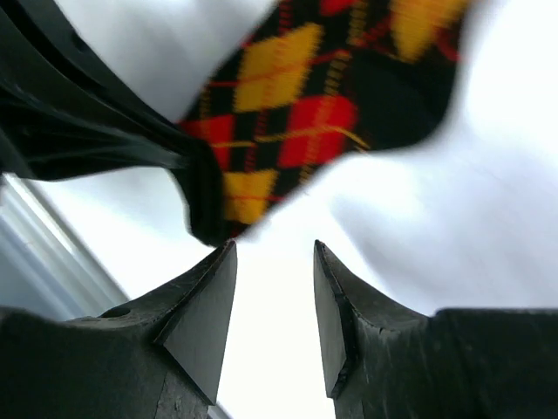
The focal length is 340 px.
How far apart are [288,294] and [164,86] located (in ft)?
0.515

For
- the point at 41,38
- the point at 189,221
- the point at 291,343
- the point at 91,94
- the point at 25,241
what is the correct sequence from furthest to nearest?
the point at 25,241, the point at 291,343, the point at 189,221, the point at 91,94, the point at 41,38

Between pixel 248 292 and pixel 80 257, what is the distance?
0.562 feet

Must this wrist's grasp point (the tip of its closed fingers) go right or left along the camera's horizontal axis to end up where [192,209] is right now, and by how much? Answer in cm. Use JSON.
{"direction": "left", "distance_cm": 5.1}

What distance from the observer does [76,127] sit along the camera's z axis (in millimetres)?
158

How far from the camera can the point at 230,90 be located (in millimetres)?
184

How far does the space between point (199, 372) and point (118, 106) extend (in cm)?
12.5

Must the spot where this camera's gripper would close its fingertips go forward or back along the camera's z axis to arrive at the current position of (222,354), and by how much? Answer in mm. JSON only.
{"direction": "back", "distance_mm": 24}

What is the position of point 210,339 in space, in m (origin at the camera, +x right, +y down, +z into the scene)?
(-0.023, 0.040, 0.103)

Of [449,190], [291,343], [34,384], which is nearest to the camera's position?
[34,384]

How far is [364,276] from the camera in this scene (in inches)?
8.26

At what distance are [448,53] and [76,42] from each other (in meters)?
0.153

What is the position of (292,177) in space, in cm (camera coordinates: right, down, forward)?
(0.4, -1.7, 19.0)

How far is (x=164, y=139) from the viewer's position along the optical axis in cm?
18.3

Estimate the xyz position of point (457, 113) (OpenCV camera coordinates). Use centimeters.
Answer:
(7.9, -4.3, 15.8)

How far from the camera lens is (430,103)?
0.490ft

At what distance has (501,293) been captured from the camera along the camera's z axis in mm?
183

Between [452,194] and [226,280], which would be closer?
[226,280]

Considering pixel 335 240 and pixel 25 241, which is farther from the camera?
pixel 25 241

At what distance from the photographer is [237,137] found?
193mm

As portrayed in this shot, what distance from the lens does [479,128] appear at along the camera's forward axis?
15.7 cm

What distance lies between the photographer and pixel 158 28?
19.6cm

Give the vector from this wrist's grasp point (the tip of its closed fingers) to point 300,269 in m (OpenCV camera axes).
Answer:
(0.015, 0.022, 0.077)

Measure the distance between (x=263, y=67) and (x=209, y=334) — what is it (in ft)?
0.423

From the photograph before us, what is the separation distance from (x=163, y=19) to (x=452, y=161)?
17.5cm

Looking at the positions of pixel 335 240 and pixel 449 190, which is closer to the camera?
pixel 449 190

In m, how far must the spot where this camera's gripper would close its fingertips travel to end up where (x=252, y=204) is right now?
0.063
